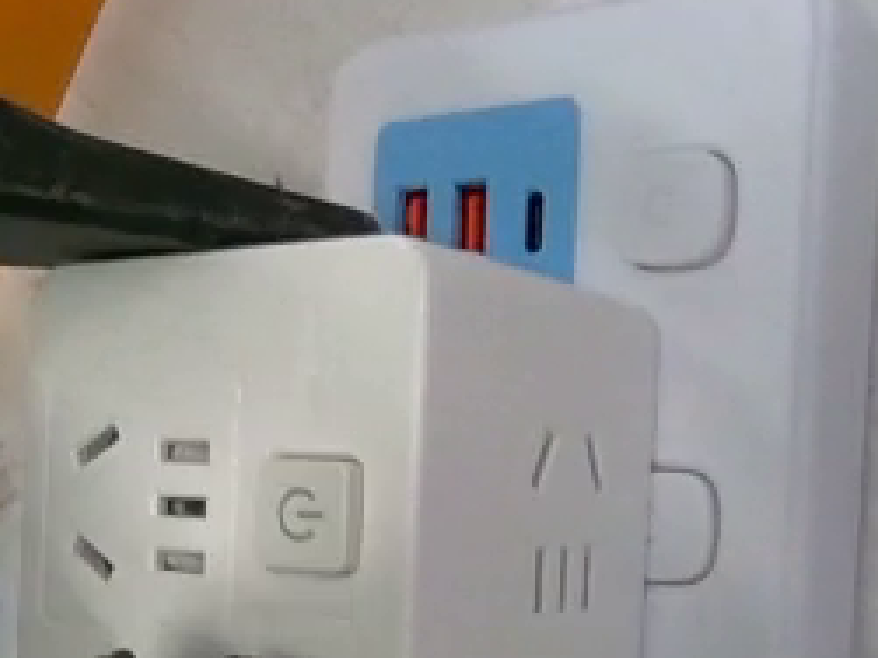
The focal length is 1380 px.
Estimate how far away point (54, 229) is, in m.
0.15
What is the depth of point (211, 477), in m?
0.15
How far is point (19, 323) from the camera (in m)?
0.31
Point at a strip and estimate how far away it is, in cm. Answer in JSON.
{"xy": [729, 376], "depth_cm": 17.5}
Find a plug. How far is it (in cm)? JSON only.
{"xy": [344, 516], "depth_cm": 14.5}
